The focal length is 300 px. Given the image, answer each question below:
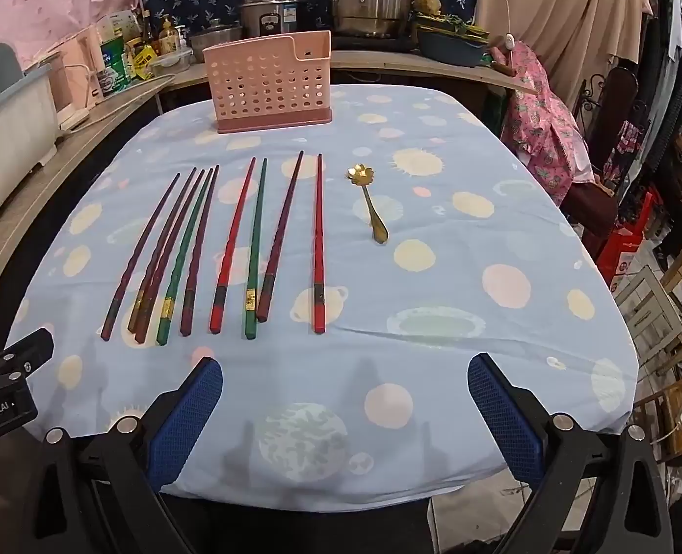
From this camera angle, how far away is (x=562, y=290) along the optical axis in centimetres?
22.5

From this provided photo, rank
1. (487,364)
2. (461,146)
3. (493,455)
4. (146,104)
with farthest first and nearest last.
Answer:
(146,104) > (461,146) > (493,455) > (487,364)

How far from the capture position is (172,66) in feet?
2.199

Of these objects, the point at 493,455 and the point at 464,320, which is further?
the point at 464,320

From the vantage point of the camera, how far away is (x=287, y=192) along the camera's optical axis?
30.7 centimetres

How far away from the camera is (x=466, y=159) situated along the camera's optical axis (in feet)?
1.171

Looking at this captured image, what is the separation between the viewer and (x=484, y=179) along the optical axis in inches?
12.98

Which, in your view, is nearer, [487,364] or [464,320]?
[487,364]

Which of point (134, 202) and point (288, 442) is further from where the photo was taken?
point (134, 202)

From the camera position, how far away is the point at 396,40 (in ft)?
2.441

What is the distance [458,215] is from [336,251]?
0.428 feet

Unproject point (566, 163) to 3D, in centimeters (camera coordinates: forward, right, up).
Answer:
(78.7, 78.3, 39.6)

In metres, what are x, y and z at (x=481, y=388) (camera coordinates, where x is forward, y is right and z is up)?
(0.098, 0.051, -0.041)

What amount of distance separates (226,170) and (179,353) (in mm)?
240

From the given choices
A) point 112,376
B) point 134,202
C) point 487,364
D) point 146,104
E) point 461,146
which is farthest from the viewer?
point 146,104

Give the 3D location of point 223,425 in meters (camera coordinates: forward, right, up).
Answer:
(0.165, -0.074, -0.094)

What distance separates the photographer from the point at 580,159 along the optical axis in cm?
80.1

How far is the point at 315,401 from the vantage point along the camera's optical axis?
17.8cm

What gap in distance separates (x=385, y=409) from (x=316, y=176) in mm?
254

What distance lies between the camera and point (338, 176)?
0.326m

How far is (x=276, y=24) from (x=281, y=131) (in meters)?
0.712

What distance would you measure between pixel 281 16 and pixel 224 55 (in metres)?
0.674

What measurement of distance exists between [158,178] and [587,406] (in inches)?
20.83
